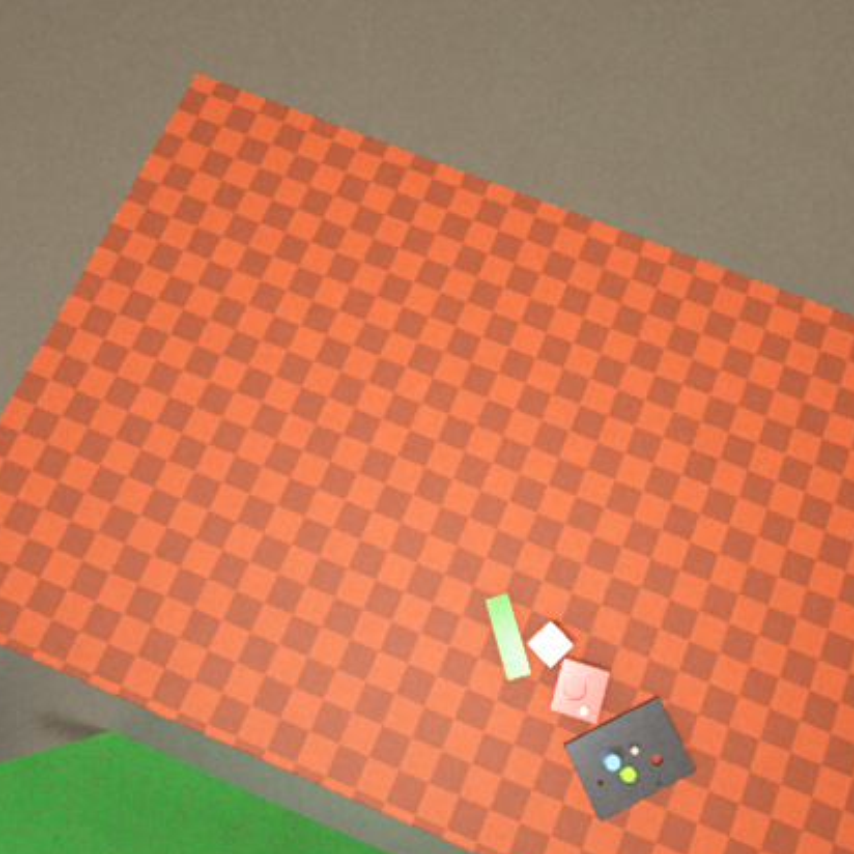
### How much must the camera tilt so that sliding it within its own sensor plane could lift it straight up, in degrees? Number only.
73

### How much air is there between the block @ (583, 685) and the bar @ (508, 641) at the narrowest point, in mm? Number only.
32

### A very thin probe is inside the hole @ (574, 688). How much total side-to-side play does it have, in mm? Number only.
28

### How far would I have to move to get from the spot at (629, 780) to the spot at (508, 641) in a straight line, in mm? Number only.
209

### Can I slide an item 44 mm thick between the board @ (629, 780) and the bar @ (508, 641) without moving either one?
Yes

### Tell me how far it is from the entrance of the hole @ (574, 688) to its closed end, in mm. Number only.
10

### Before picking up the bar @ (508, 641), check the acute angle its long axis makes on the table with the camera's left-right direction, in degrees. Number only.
75

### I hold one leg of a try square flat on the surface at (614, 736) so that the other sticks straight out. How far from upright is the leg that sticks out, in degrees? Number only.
1

